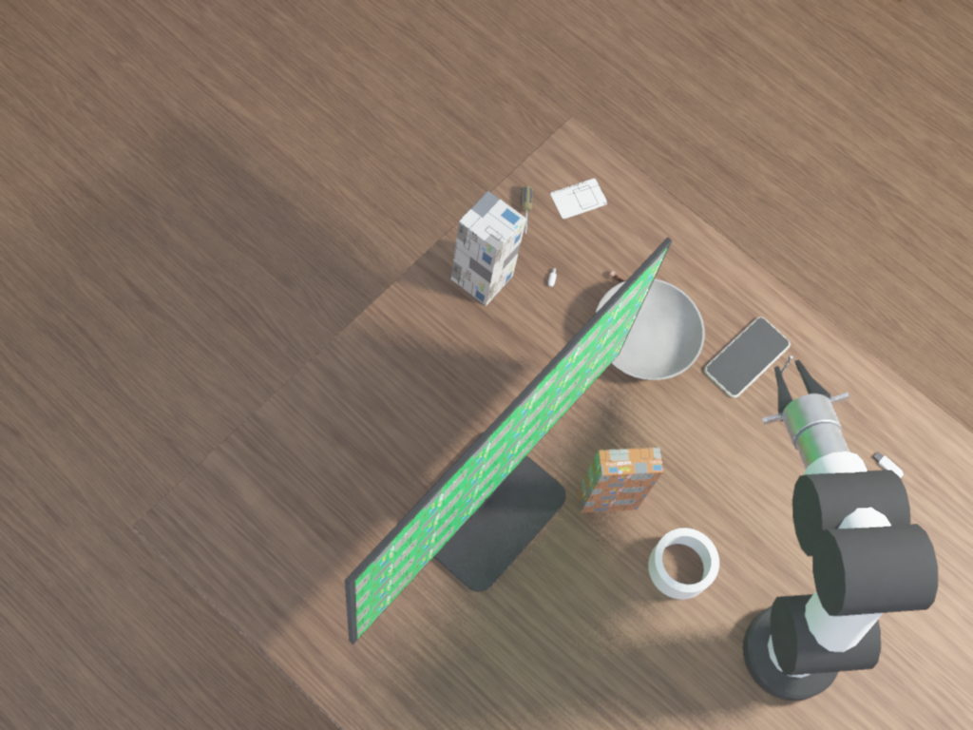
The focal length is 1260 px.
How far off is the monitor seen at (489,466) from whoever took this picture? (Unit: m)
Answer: 1.65 m
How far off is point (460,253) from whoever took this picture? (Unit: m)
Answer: 2.00 m
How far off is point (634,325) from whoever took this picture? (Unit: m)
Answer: 2.09 m
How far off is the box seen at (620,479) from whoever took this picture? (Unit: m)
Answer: 1.81 m
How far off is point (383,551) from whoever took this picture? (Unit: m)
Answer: 1.44 m
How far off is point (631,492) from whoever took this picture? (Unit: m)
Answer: 1.88 m
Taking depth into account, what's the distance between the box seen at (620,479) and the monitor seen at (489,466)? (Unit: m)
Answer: 0.25 m
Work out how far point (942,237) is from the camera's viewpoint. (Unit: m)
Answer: 3.14 m
